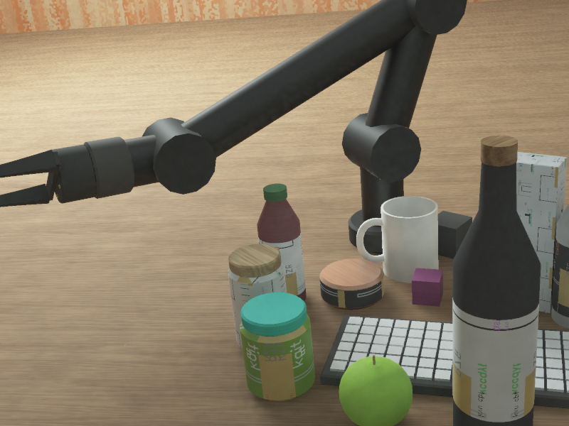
Compare the depth of pixel 235,346 and the jar located at 277,346. Which is farther? Answer: pixel 235,346
What distance is the cube located at 427,287 from the camera at in mm? Leave out the unit. Answer: 978
With the bottle located at 496,302 as zero, what's the depth of the mug located at 405,236 in mm? Leave out the unit. Answer: 359
how far between the bottle located at 496,302 and the cube located at 427,287
Answer in mm. Leave out the unit. Answer: 316
